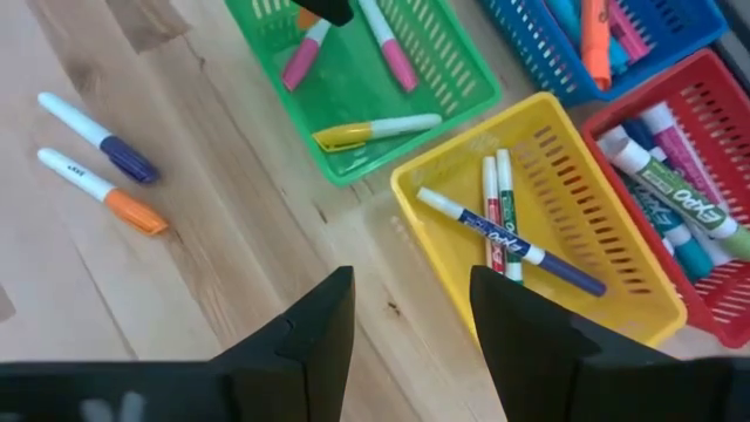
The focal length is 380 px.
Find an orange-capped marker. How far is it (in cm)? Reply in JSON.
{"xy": [136, 212], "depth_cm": 22.7}
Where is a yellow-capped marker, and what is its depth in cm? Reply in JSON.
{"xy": [345, 136], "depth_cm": 24.2}
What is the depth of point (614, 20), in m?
0.283
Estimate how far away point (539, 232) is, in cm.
26.4
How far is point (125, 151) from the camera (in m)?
0.231
